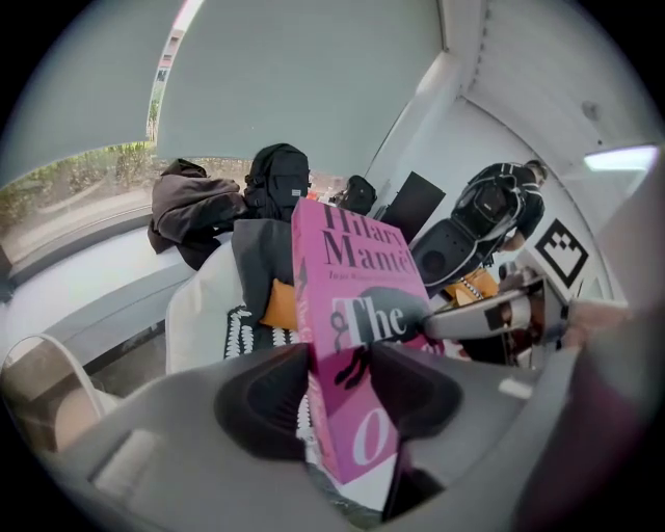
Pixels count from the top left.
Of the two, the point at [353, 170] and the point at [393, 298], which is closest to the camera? The point at [393, 298].
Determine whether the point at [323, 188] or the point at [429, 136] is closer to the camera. The point at [323, 188].
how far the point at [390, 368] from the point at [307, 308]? 62mm.
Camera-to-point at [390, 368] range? 73mm.
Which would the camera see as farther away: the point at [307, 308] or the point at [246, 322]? The point at [246, 322].
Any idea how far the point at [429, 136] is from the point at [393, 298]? 2581mm.
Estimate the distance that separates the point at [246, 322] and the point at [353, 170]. 1501mm.
